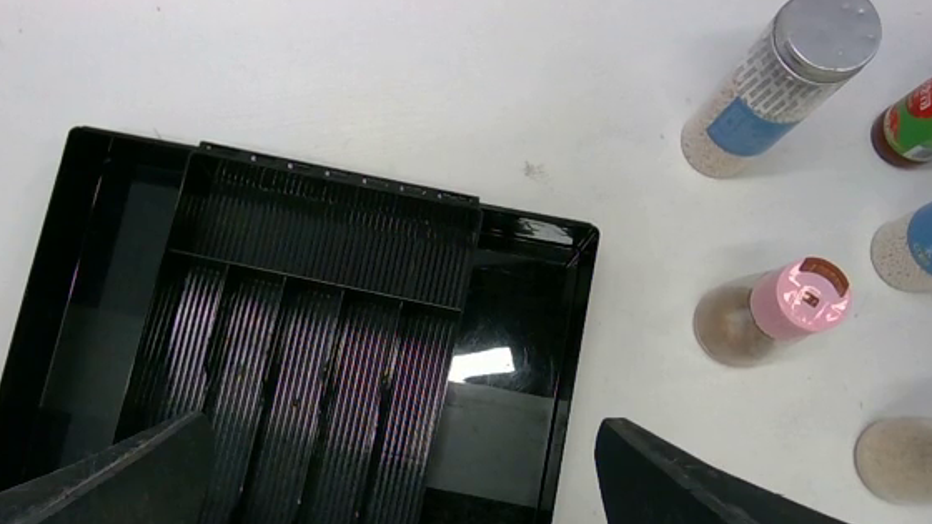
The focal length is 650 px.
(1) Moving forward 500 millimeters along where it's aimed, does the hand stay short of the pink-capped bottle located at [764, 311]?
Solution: no
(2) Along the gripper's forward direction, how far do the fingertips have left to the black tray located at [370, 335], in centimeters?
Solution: 22.8 centimeters.
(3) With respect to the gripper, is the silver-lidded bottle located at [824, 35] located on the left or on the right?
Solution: right
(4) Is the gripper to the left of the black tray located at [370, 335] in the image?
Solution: no
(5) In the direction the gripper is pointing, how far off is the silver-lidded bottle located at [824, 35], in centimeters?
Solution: Still 29.3 centimeters.
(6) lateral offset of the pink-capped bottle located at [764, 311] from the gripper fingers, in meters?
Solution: I'd say 0.214 meters to the right.
